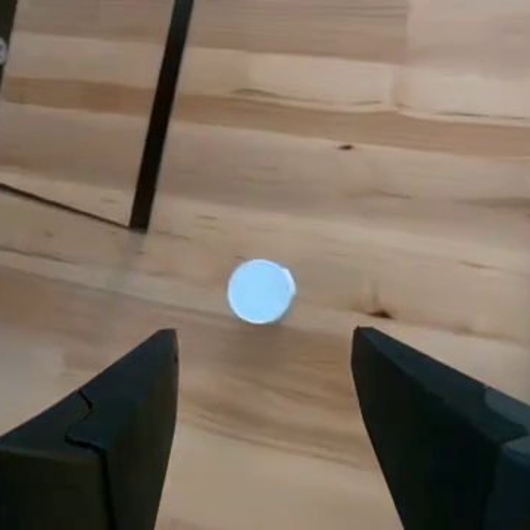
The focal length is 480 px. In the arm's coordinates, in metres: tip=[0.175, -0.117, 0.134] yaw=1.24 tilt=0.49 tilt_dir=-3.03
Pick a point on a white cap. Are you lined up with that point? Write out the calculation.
White cap: at (262, 286)
Where the gripper would land: (309, 323)
Offset right in the image ~ -0.015 m
Offset up in the image ~ 0.017 m
Image right, in the arm's axes = (cos(yaw), sin(yaw)) = (cos(1.24), sin(1.24)) = (0.325, 0.946)
Image up, in the arm's axes = (-sin(yaw), cos(yaw)) = (-0.946, 0.325)
Move = offset right * image right + offset up * image up = -0.015 * (0.325, 0.946) + 0.017 * (-0.946, 0.325) = (-0.021, -0.009) m
Goal = tip + move = (0.175, -0.117) + (-0.021, -0.009) = (0.154, -0.126) m
Length of the move = sqrt((-0.021)**2 + (-0.009)**2) = 0.023 m
Lined up (within 0.02 m)? 0.023 >= 0.02, so no
